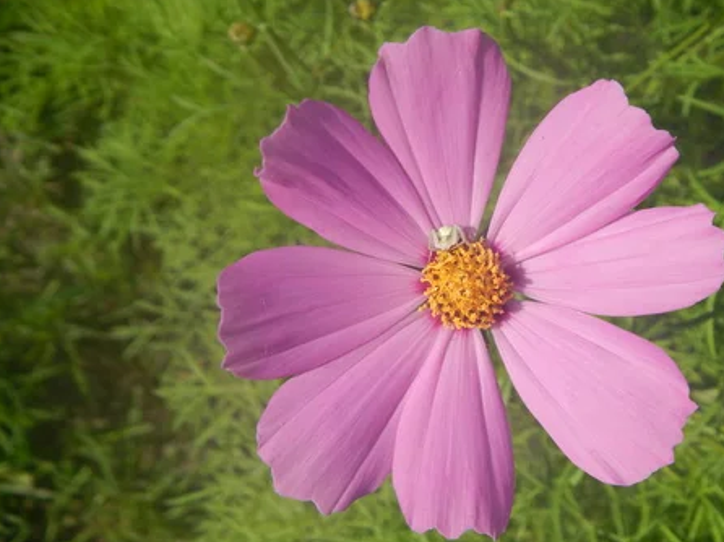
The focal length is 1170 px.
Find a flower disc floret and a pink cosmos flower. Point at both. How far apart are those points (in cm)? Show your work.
Flower disc floret: at (466, 286), depth: about 17.8 cm
Pink cosmos flower: at (461, 291), depth: about 17.9 cm
Offset across the image: about 0.1 cm
Depth offset = 17.9 - 17.8 = 0.1 cm
Distance = sqrt(offset across the image^2 + depth offset^2) = sqrt(0.1^2 + 0.1^2) = 0.1 cm
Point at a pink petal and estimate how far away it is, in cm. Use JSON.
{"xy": [633, 265], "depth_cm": 17.0}
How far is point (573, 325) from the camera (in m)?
0.18
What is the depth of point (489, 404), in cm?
17.8
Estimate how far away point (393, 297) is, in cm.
18.2
